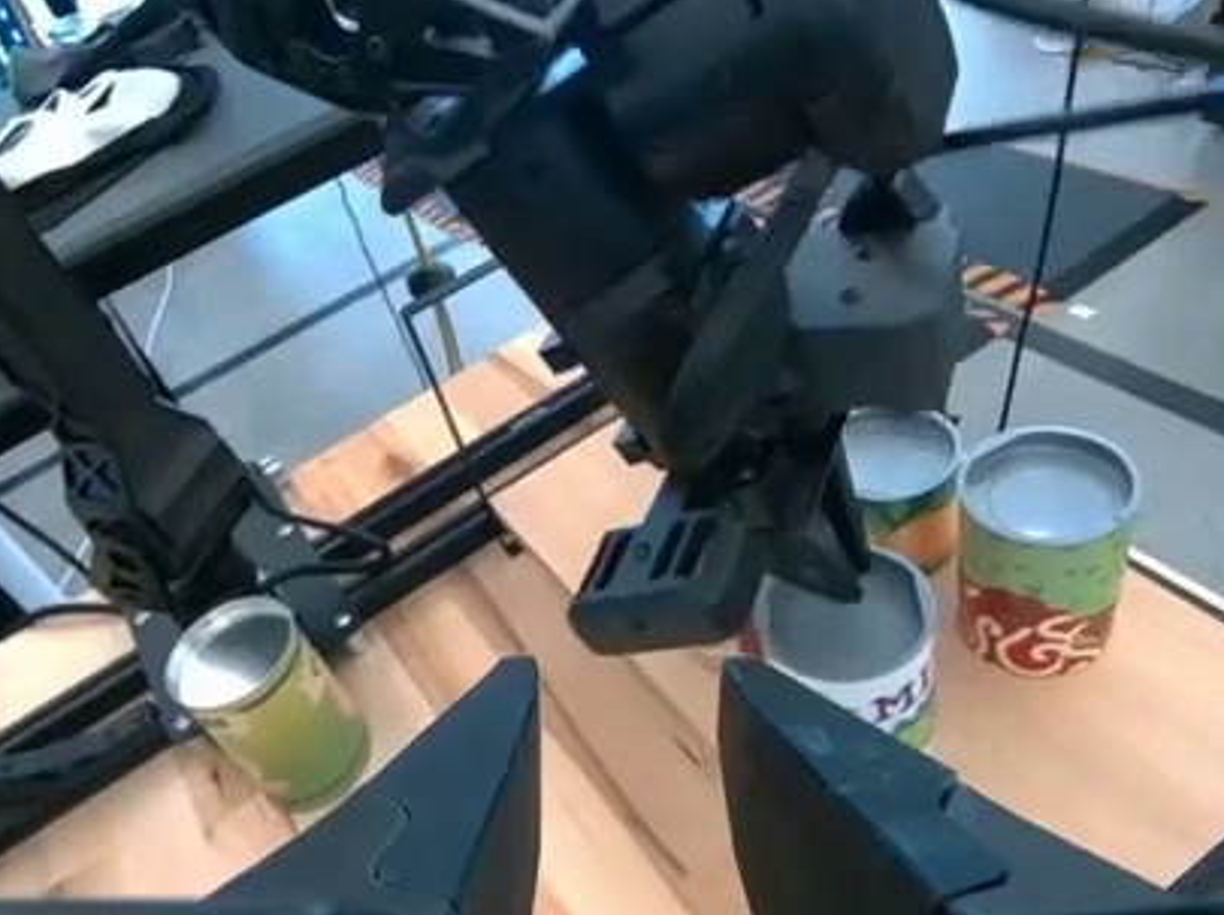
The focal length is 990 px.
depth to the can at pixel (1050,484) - 38.1 centimetres
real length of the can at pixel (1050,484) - 10.2 centimetres
